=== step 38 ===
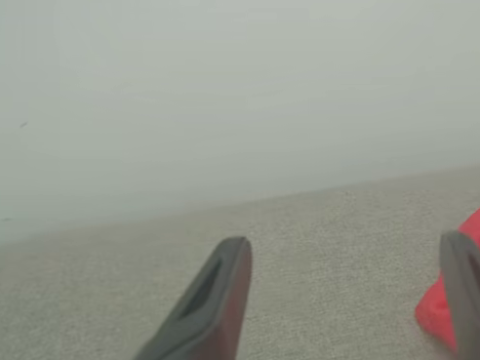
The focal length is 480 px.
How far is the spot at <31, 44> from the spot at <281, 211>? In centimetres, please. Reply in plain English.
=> As the crow flies, the spot at <31, 44> to the spot at <281, 211> is 29 centimetres.
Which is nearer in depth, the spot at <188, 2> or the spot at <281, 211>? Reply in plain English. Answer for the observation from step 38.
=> Comparing the spot at <188, 2> with the spot at <281, 211>, the nearer to the camera is the spot at <281, 211>.
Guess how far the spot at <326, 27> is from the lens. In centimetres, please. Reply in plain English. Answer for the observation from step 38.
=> Measured from the camera, the spot at <326, 27> is 52 centimetres away.
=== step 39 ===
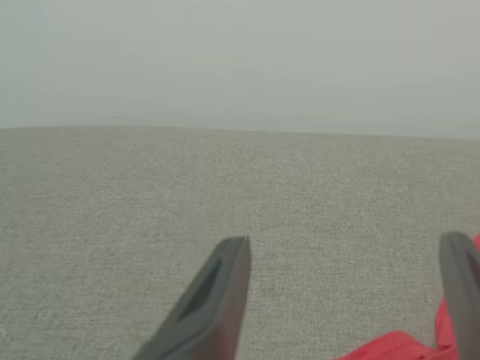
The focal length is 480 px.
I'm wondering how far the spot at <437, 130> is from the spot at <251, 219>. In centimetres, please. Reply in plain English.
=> From the spot at <251, 219> to the spot at <437, 130> it is 38 centimetres.
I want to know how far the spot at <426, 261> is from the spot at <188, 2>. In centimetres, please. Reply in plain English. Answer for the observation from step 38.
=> distance from the spot at <426, 261> to the spot at <188, 2> is roughly 35 centimetres
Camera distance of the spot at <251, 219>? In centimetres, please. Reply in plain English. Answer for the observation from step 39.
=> The picture puts the spot at <251, 219> at a depth of 34 centimetres.
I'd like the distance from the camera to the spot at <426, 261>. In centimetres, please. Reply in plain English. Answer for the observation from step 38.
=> The distance between the lens and the spot at <426, 261> is 32 centimetres.
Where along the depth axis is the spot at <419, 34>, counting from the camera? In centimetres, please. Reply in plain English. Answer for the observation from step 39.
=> The spot at <419, 34> appears at a camera distance of 55 centimetres.
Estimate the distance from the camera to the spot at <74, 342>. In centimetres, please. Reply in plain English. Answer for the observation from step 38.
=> Along the camera's viewing axis, the spot at <74, 342> is 33 centimetres out.
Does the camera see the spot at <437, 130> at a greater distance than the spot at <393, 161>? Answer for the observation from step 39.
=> yes
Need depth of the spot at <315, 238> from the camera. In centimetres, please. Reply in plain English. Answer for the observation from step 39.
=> The spot at <315, 238> appears at a camera distance of 31 centimetres.
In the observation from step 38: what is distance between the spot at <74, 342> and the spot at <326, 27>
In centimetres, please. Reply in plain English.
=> Between the spot at <74, 342> and the spot at <326, 27>, the distance is 38 centimetres.
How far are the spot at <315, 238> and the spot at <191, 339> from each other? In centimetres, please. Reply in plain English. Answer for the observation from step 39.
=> The real-world distance between the spot at <315, 238> and the spot at <191, 339> is approximately 24 centimetres.
